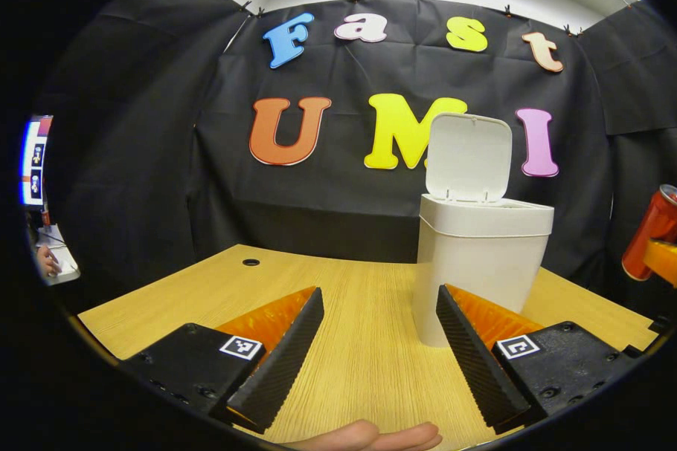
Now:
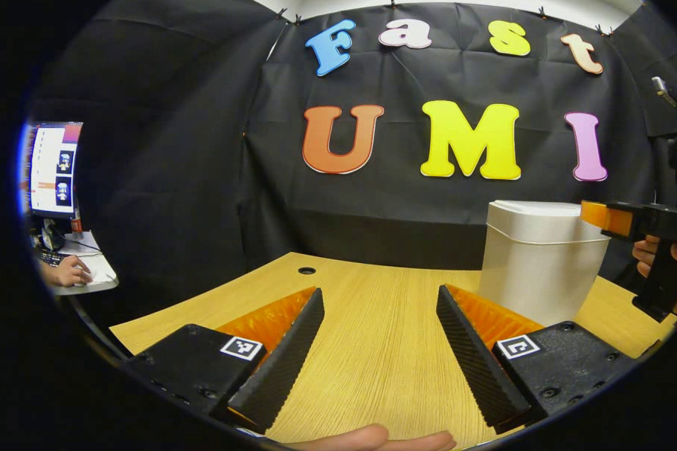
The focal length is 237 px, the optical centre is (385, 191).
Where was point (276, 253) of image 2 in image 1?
[222, 245]
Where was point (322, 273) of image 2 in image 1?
[266, 265]
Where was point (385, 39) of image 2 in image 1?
[341, 33]
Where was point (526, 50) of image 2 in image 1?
[483, 46]
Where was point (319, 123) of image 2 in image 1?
[267, 115]
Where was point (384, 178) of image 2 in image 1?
[328, 170]
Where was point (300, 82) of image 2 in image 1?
[253, 74]
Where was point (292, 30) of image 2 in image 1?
[253, 22]
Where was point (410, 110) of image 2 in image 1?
[357, 102]
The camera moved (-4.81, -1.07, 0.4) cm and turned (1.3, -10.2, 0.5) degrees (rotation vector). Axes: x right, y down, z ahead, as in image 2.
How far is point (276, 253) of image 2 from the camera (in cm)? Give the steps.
In image 1: (222, 245)
Lens distortion: too large to triangulate
Depth by eye ~ 77.5 cm
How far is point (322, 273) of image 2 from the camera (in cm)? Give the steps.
In image 1: (266, 265)
Lens distortion: too large to triangulate
Depth by eye ~ 53.2 cm
